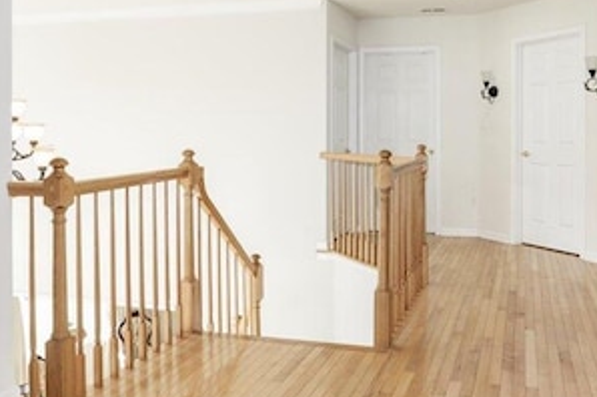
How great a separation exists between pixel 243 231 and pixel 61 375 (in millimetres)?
3265

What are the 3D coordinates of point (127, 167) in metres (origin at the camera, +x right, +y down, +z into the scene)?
(-1.76, -0.36, 6.26)

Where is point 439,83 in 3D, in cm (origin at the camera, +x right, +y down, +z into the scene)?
(160, -129, 598)

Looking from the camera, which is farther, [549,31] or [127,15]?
[127,15]

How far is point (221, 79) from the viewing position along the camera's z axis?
18.6ft

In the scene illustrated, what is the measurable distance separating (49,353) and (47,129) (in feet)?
14.7

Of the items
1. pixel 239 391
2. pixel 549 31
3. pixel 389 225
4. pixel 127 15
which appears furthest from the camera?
pixel 127 15

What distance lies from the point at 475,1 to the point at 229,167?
296cm

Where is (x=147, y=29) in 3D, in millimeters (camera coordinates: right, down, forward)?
(-1516, -1771, 5912)

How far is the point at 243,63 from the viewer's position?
218 inches

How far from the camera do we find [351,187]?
514cm

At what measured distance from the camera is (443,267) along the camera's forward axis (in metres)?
4.81

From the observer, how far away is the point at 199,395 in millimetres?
2638

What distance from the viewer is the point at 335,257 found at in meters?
5.26

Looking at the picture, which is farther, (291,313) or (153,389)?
(291,313)

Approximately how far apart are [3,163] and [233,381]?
1.37m

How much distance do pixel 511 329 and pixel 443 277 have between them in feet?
4.11

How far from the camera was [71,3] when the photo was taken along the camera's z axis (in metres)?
5.68

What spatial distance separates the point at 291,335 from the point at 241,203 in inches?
54.2

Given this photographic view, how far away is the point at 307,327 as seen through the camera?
554 centimetres

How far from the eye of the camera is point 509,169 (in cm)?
559

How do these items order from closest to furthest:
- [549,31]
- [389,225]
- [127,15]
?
[389,225] < [549,31] < [127,15]

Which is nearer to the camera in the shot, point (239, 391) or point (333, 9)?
point (239, 391)
